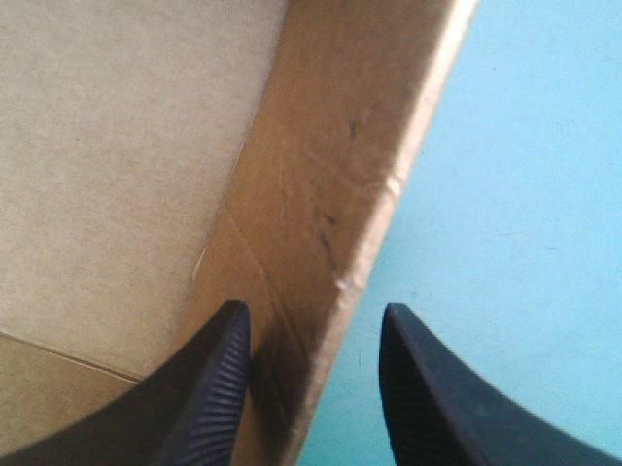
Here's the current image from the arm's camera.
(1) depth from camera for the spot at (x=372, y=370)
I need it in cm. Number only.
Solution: 21.4
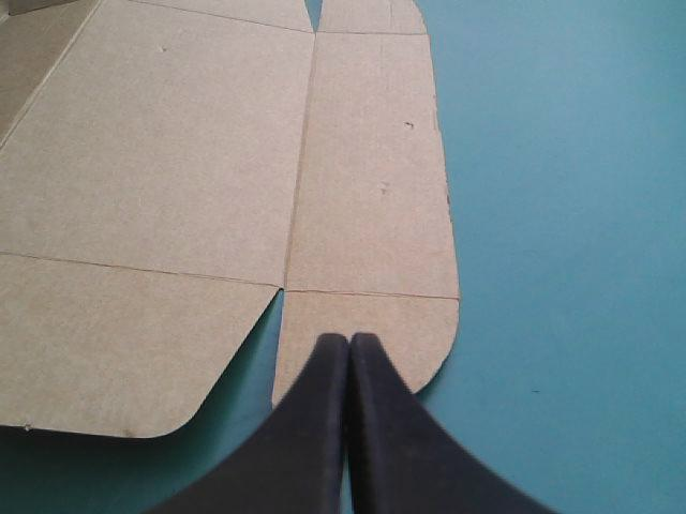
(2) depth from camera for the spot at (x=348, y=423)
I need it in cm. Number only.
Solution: 9.7
